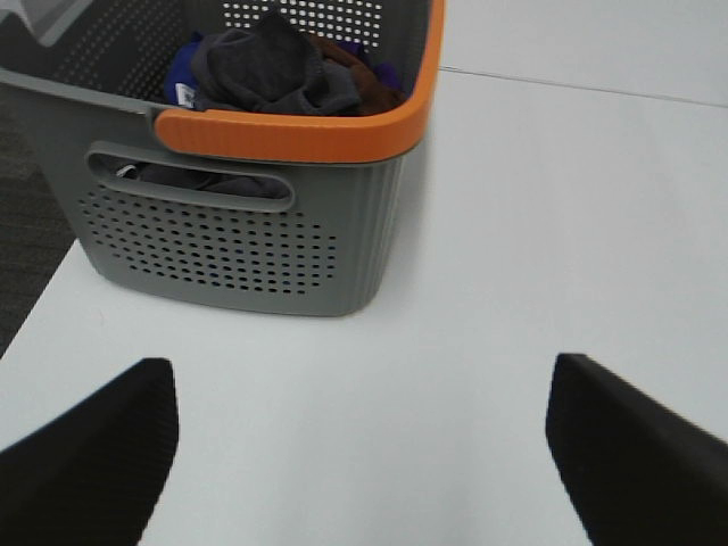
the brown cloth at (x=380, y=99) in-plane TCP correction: 2 centimetres to the right, then 2 centimetres up
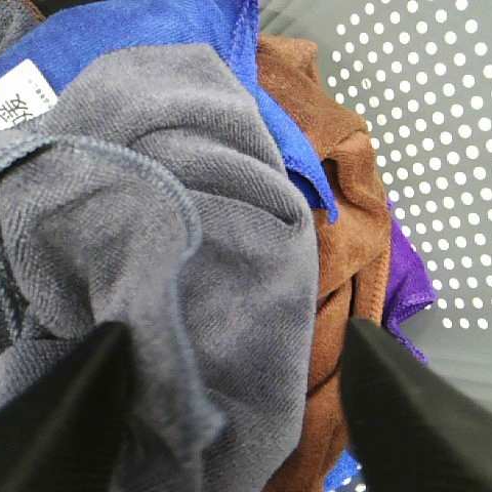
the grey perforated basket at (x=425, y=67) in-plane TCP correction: 9 centimetres to the right, then 6 centimetres up
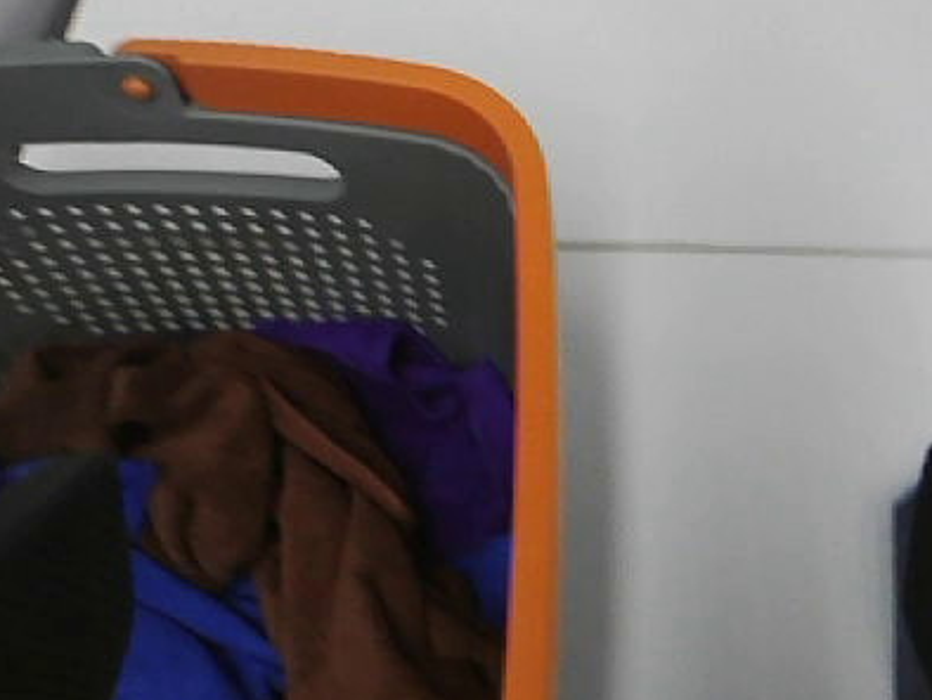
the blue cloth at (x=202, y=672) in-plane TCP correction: 10 centimetres to the left, then 20 centimetres down
